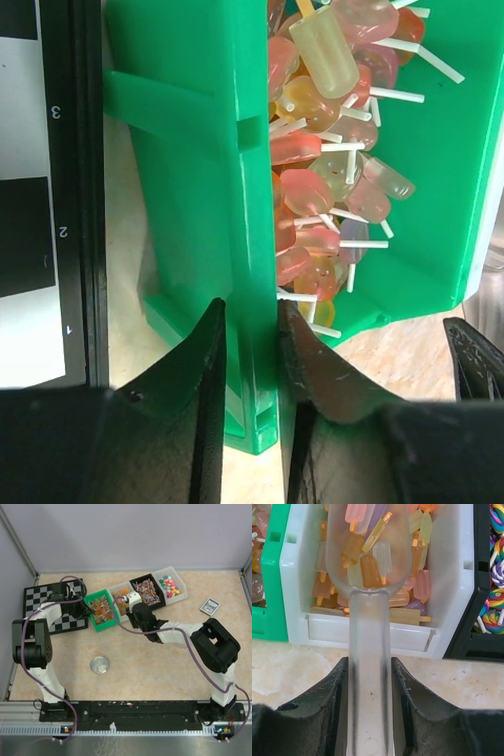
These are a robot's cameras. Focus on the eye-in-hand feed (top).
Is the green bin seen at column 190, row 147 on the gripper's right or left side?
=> Left.
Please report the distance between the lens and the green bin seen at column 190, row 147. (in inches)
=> 4.7 inches.
